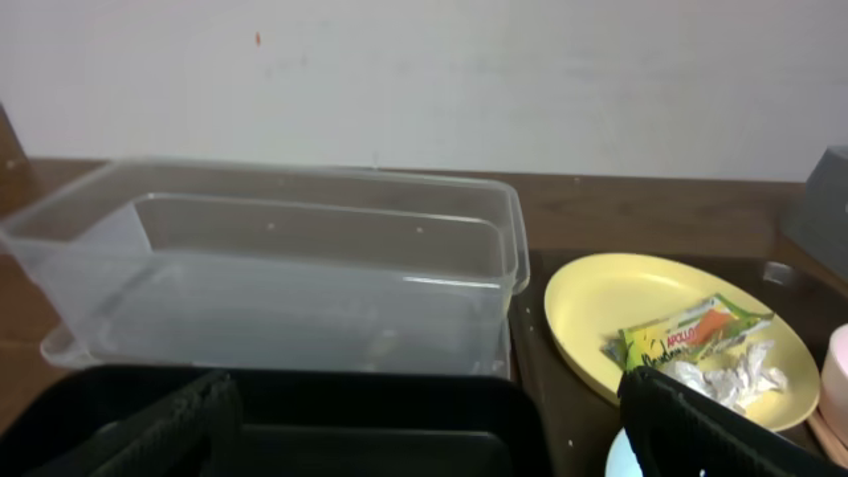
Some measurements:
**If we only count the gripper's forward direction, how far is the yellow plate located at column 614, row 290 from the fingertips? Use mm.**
252 millimeters.

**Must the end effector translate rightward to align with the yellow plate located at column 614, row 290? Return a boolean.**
True

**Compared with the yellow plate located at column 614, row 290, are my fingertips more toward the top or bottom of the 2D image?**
Bottom.

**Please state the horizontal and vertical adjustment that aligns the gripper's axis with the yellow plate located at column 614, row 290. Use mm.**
Right 166 millimeters, down 136 millimeters.

